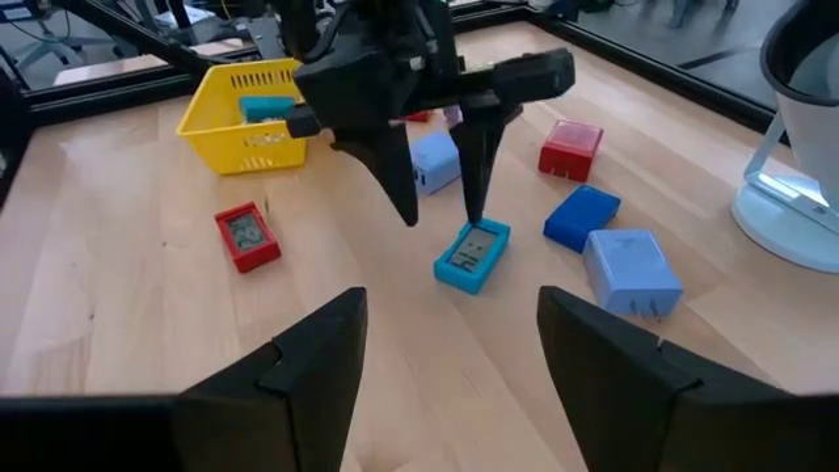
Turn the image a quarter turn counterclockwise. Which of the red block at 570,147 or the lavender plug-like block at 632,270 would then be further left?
the red block
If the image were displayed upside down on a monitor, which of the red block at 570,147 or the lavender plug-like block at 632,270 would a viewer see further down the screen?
the red block
